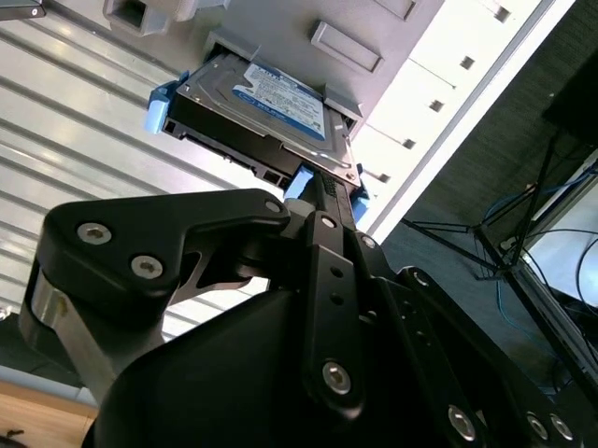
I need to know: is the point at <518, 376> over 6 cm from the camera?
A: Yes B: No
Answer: A: Yes
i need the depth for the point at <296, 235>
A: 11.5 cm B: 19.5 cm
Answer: A: 11.5 cm
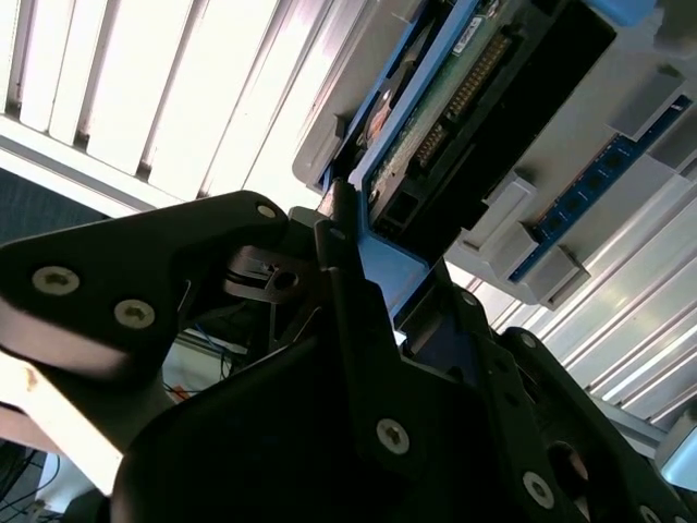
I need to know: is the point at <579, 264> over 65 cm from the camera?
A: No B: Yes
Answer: A: No
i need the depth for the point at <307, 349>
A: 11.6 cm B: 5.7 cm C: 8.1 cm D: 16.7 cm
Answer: C: 8.1 cm
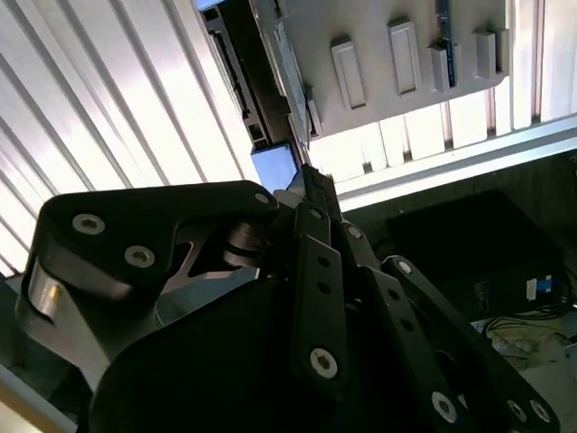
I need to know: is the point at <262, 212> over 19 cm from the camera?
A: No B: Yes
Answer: A: No
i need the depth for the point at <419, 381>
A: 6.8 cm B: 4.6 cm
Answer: A: 6.8 cm
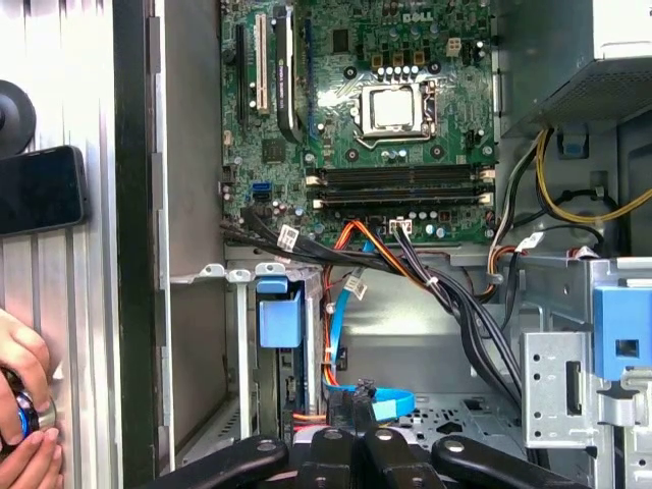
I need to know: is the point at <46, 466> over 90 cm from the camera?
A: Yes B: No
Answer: B: No
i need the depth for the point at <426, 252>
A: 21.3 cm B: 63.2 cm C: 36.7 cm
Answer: C: 36.7 cm
